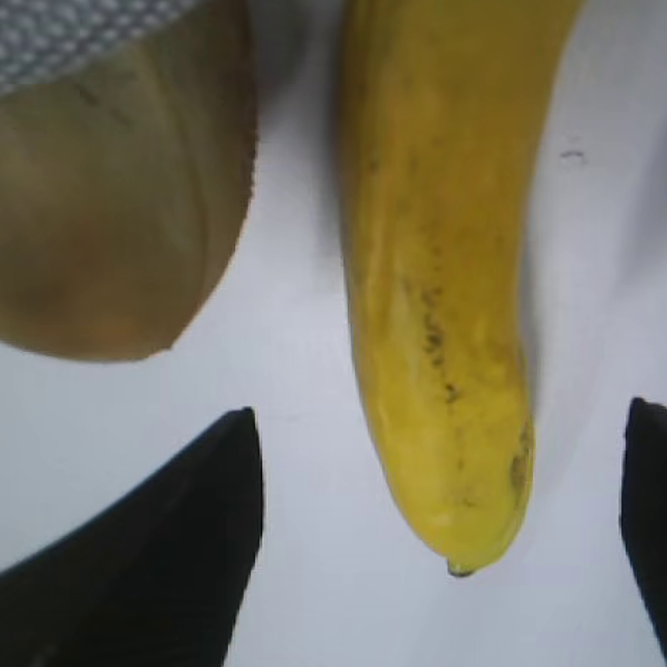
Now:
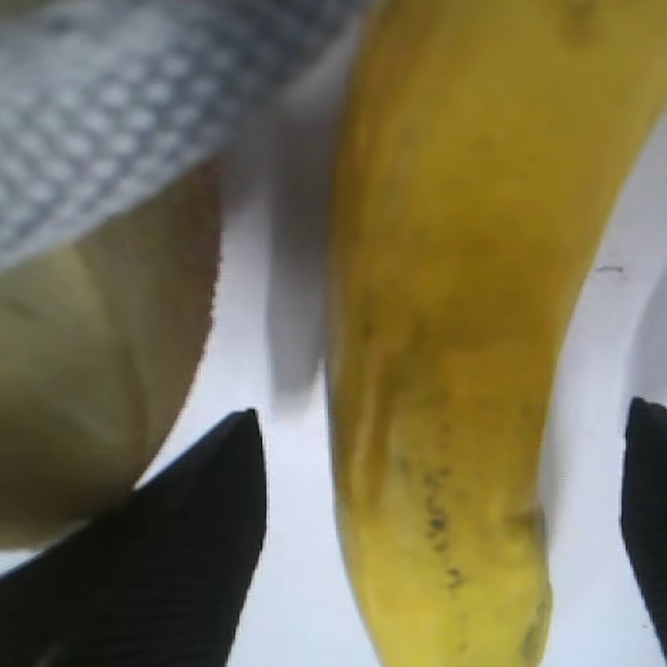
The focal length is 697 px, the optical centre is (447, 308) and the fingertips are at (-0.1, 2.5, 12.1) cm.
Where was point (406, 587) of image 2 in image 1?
[412, 402]
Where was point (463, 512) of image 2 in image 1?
[455, 330]
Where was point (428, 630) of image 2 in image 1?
[431, 444]
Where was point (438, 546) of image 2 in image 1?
[435, 361]
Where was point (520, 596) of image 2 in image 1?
[505, 418]
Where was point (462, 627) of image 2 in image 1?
[459, 444]
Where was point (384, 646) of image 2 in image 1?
[394, 469]
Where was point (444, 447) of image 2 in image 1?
[437, 268]
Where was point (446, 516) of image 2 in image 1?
[441, 333]
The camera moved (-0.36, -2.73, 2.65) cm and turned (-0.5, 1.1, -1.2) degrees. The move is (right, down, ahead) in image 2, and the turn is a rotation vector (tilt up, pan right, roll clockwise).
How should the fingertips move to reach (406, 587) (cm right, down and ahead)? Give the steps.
In image 1: (412, 402)
Lens distortion: small
Corrected for the turn = (412, 402) rotated by (0.5, -1.1, 1.2) degrees = (397, 395)
Disparity in y = 395 - 587 = -192 px
Pixels from centre = 395 - 308 = 87 px
Depth = (focal length * move down - pixels from centre * move ahead) / disparity = (697 * (-2.73) - 87 * 2.65) / (-192) = (-1902.81 - 230.55) / (-192) = -2133.36 / (-192) = 11.1 cm
Right of the camera = (x - centre x) * depth / focal length = (406 - 447) * 11.1 / 697 = -0.7 cm
Down from the camera = (y - centre y) * depth / focal length = (587 - 308) * 11.1 / 697 = 4.4 cm
Offset = (right, down, depth) - fingertips = (-0.7, 4.4, 11.1) - (-0.1, 2.5, 12.1) = (-0.6, 1.9, -1.0) cm
Would the fingertips close on that exact spot? maybe
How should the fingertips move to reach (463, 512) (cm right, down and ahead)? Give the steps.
In image 1: (455, 330)
Lens distortion: small
Corrected for the turn = (455, 330) rotated by (0.5, -1.1, 1.2) degrees = (441, 324)
Disparity in y = 324 - 512 = -188 px
Pixels from centre = 324 - 308 = 16 px
Depth = (focal length * move down - pixels from centre * move ahead) / disparity = (697 * (-2.73) - 16 * 2.65) / (-188) = (-1902.81 - 42.4) / (-188) = -1945.21 / (-188) = 10.3 cm
Right of the camera = (x - centre x) * depth / focal length = (463 - 447) * 10.3 / 697 = 0.2 cm
Down from the camera = (y - centre y) * depth / focal length = (512 - 308) * 10.3 / 697 = 3.0 cm
Offset = (right, down, depth) - fingertips = (0.2, 3.0, 10.3) - (-0.1, 2.5, 12.1) = (0.3, 0.5, -1.8) cm
Would the fingertips close on that exact spot? yes
